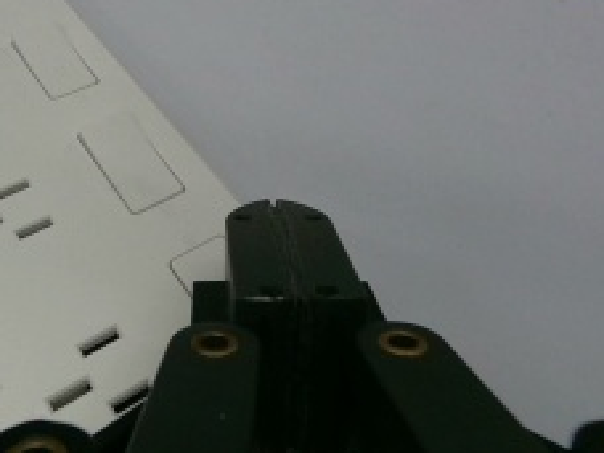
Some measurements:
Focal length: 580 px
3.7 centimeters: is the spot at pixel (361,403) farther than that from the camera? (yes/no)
yes

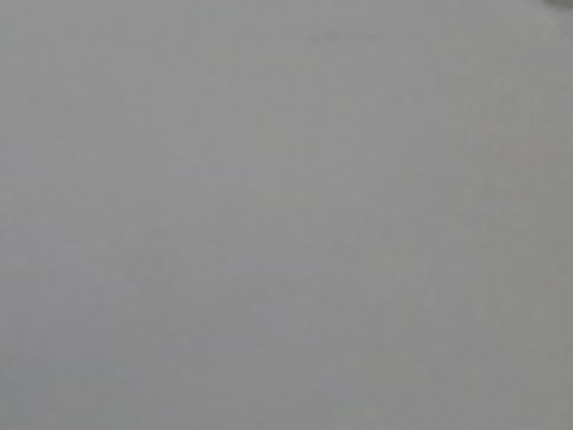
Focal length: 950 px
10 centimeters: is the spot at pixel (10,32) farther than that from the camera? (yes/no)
yes

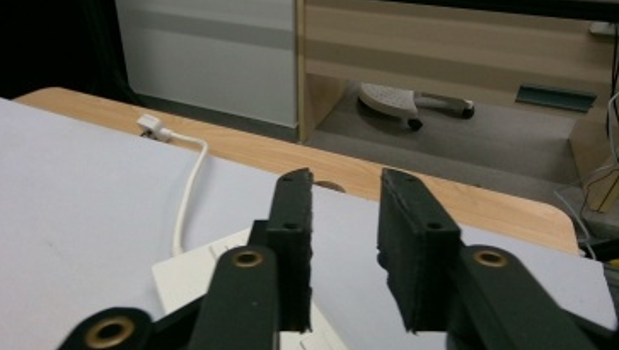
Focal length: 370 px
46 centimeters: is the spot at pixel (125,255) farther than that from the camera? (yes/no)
no

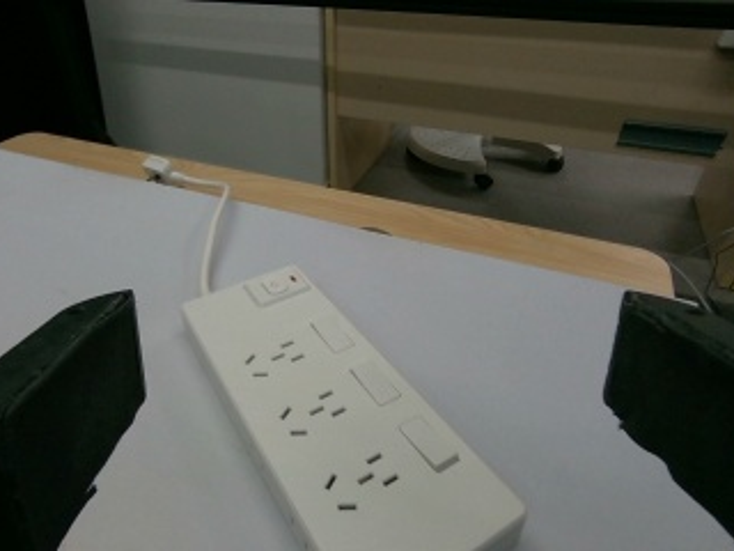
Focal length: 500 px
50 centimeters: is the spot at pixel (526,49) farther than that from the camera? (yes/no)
yes

